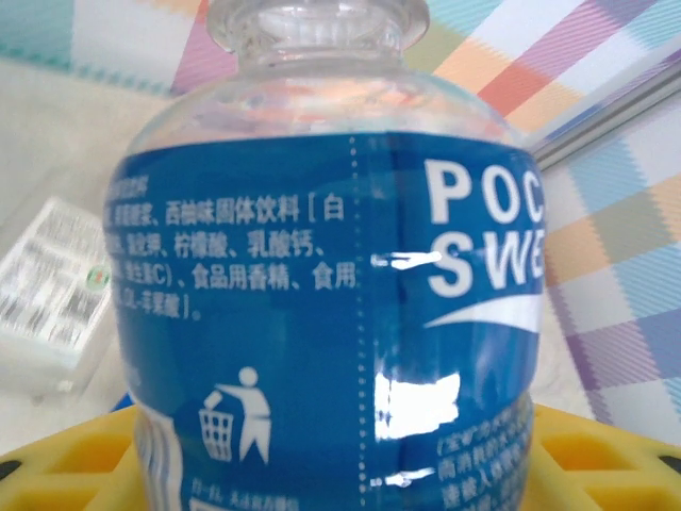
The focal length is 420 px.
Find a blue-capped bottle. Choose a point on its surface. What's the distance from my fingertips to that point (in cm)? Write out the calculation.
Where the fingertips would meet: pixel (337, 415), depth ≈ 9.3 cm
Blue-capped bottle: pixel (325, 223), depth ≈ 4.7 cm
Forward = object depth − fingertip depth = 4.7 − 9.3 = -4.6 cm
Right of the fingertips ≈ -0.2 cm
Down from the fingertips ≈ -3.9 cm
Total distance = √(forward² + right² + down²) = √((-4.6)² + (-0.2)² + (-3.9)²) = 6.0 cm
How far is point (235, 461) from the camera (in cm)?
5.0
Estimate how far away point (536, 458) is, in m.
0.06
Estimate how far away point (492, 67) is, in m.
0.50
